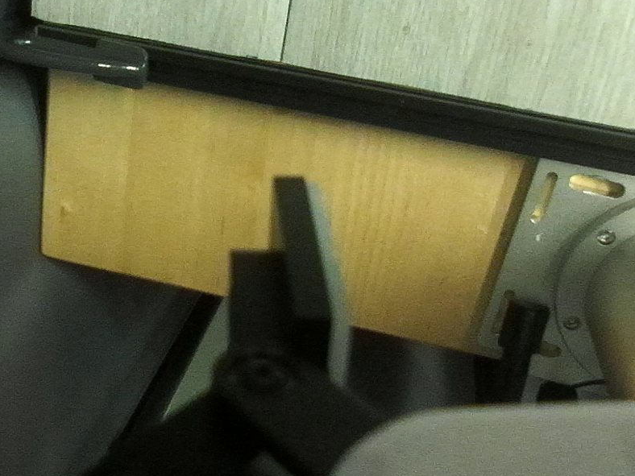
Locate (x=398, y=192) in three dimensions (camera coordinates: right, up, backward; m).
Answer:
(0.047, 0.027, -0.522)

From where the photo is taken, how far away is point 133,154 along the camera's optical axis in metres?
0.540

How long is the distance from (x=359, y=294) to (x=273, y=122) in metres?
0.121

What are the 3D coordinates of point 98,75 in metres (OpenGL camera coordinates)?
(-0.125, 0.093, -0.486)

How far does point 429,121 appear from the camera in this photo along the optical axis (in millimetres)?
494

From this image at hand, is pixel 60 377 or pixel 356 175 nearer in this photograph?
pixel 356 175

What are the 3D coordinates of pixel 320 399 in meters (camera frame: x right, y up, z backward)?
(0.000, -0.019, -0.103)

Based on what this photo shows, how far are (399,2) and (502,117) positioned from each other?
0.278 ft

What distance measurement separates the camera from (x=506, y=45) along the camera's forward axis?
48.4cm

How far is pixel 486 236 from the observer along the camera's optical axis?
0.525 m

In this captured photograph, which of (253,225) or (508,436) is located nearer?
(508,436)

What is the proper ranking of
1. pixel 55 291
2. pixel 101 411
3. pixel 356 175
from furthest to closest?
1. pixel 101 411
2. pixel 55 291
3. pixel 356 175

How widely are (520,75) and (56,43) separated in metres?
0.262

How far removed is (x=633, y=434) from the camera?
0.083 m

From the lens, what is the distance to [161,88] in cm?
51.9

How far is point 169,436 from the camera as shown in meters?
0.104

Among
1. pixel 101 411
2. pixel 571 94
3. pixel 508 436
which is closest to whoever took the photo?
pixel 508 436

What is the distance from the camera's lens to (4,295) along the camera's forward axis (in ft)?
1.766

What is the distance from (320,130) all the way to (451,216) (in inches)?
3.63

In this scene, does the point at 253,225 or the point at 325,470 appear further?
the point at 253,225

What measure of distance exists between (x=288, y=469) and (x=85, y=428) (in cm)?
62.3

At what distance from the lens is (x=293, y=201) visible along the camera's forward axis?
13.3 centimetres

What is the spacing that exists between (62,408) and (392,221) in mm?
295
